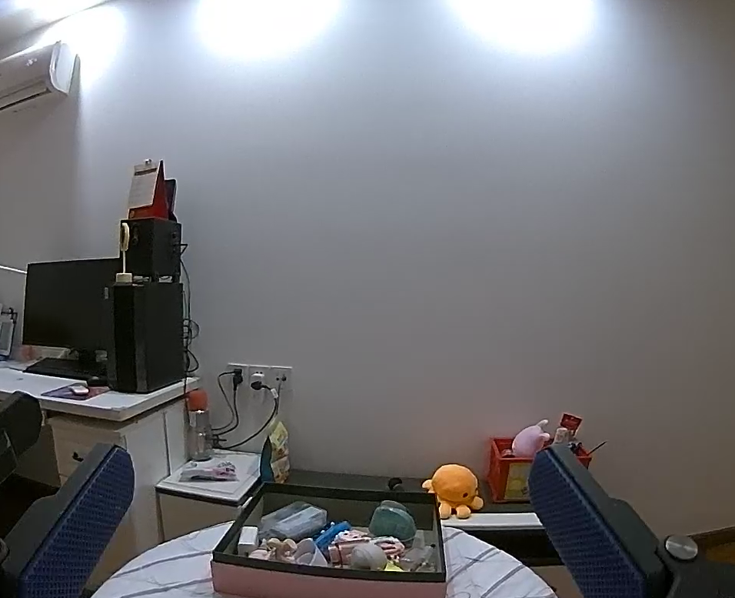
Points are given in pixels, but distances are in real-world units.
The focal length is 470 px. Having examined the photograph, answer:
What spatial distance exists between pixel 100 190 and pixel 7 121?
36.15 inches

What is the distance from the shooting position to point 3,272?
187.3 cm

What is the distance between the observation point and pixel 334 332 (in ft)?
5.51

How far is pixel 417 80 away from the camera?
5.410ft

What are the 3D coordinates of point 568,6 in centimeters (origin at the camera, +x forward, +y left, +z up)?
(158.6, -86.7, 122.1)

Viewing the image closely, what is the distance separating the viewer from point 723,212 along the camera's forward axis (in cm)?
152.7

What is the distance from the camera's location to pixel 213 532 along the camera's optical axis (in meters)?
0.62

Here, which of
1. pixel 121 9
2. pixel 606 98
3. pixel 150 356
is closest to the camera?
pixel 150 356

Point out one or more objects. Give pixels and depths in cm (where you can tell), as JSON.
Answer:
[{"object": "orange soft toy", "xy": [453, 489], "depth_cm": 134.3}, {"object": "red crate", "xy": [519, 469]}, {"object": "desk", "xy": [122, 403], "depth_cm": 127.3}]

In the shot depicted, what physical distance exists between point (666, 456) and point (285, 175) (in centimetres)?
185.9

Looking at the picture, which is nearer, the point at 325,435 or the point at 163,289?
the point at 163,289

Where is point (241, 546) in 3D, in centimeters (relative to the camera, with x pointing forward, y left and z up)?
(53.9, 15.8, -31.9)

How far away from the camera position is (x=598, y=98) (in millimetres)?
1580

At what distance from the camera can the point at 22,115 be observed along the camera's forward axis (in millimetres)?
1866

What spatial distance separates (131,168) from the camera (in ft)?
5.82

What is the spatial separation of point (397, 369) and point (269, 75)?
4.057 feet

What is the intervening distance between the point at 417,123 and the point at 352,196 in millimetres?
366

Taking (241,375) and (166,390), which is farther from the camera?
(241,375)
